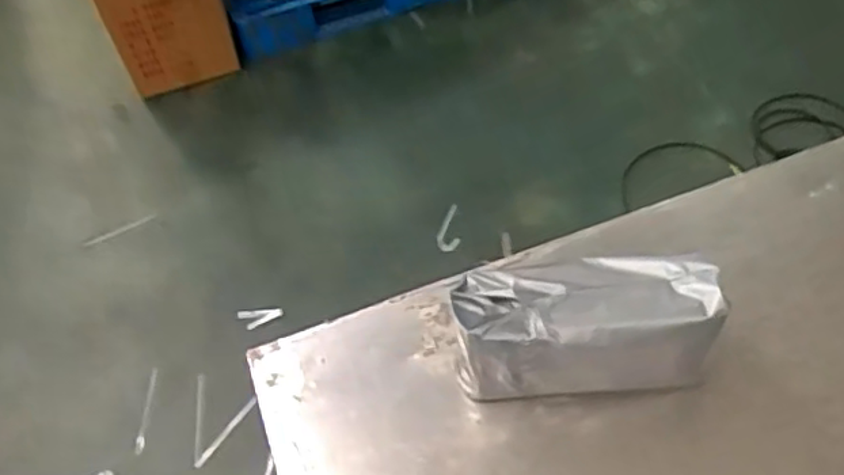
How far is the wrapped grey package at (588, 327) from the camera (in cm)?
82.7
